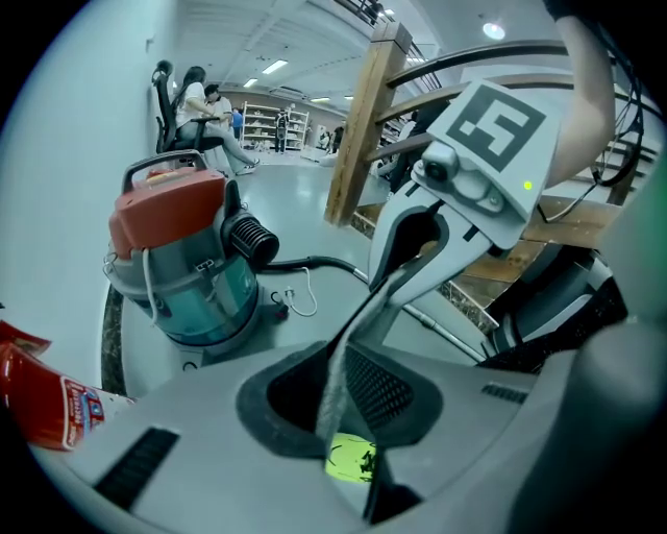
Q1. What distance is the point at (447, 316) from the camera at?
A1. 68.0 cm.

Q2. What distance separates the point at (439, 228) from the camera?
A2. 11.5 cm.

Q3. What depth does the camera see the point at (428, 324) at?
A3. 60.6 cm.

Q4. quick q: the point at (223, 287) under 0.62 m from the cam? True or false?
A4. True.

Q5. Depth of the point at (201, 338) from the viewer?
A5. 27.8 cm.

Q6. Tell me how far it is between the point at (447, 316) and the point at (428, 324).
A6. 18.1 cm.

